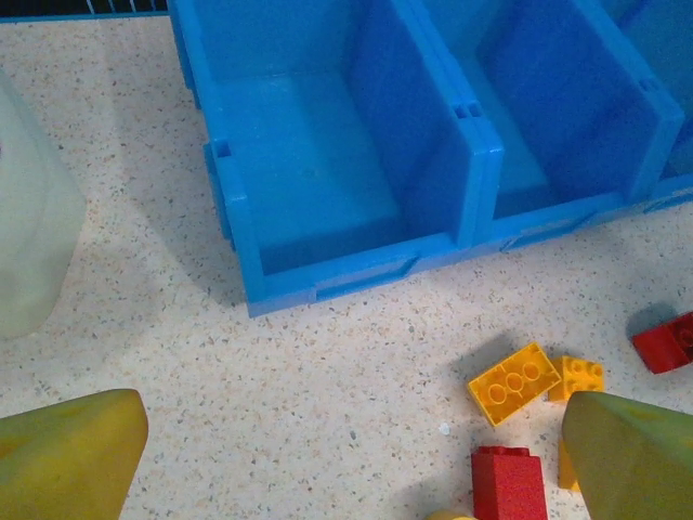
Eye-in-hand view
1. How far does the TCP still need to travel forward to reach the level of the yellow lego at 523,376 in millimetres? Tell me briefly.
156 mm from the fingertips.
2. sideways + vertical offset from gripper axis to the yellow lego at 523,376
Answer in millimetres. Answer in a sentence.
Move 118 mm right and 131 mm down.
